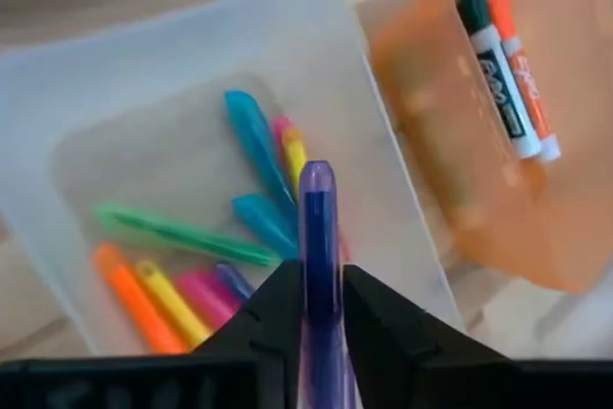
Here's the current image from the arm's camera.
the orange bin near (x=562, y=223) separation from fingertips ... 22.6 cm.
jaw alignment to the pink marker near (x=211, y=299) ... Left 4.8 cm; down 4.4 cm.
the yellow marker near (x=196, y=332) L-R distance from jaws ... Left 5.4 cm.
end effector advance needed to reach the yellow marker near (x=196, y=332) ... 4.8 cm.
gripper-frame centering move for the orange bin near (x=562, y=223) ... Right 17.3 cm; down 3.7 cm.
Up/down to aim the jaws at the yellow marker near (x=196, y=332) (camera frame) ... Down.
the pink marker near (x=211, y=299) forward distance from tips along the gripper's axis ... 5.8 cm.
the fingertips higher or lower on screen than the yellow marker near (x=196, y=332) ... Higher.
